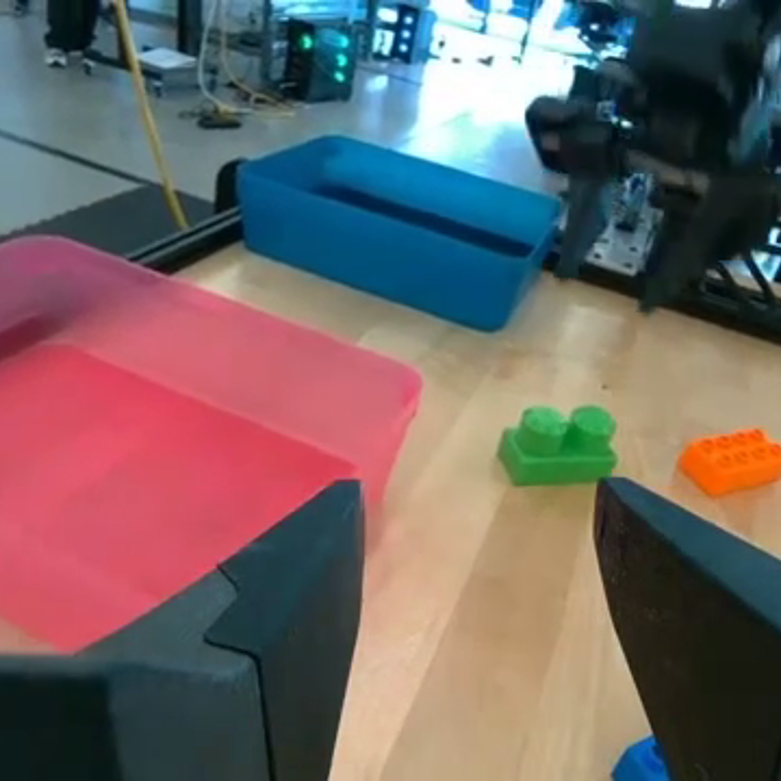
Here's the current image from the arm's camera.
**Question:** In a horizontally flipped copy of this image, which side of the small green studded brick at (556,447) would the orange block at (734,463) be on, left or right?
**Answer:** Left.

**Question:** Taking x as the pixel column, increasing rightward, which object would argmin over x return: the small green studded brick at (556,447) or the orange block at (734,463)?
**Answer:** The small green studded brick.

